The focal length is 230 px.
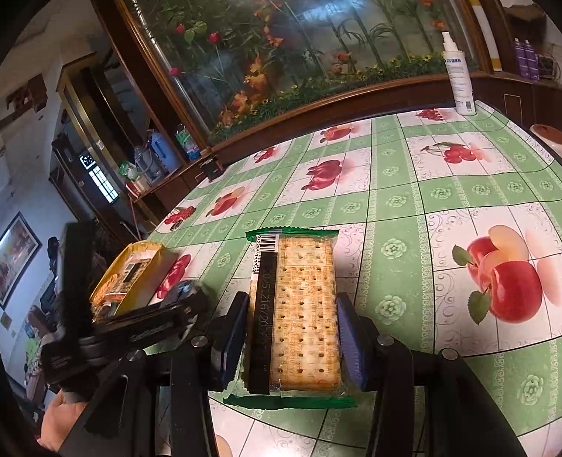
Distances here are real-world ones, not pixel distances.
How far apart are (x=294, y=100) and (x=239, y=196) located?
37.74 inches

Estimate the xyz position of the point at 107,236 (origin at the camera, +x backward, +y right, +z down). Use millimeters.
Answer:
(-3152, -3069, 98)

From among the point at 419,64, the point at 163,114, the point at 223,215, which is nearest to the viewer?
the point at 223,215

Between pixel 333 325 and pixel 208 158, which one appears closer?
pixel 333 325

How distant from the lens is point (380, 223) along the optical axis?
0.675ft

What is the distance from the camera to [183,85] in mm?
1210

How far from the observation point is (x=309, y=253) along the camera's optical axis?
0.124 metres

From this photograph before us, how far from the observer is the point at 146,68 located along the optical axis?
116.0 centimetres

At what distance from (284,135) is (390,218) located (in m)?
1.129

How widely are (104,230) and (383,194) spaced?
424.7cm

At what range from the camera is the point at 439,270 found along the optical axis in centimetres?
13.7

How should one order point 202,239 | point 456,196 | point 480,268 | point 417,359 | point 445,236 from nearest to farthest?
point 417,359, point 480,268, point 445,236, point 456,196, point 202,239

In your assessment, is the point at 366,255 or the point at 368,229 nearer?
the point at 366,255

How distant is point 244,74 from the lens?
106.8cm

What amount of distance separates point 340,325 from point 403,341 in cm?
6.3

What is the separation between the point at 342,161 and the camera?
34.5 cm

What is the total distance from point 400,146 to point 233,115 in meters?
1.224

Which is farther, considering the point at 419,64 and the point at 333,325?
the point at 419,64

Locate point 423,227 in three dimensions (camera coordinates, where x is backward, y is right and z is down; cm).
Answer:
(-17.4, 12.7, -0.2)

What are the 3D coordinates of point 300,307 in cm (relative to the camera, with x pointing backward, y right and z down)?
(-10.3, 0.9, 3.8)

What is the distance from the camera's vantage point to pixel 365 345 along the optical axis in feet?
0.224

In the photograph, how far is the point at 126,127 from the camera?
1.750 meters

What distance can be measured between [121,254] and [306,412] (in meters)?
0.480
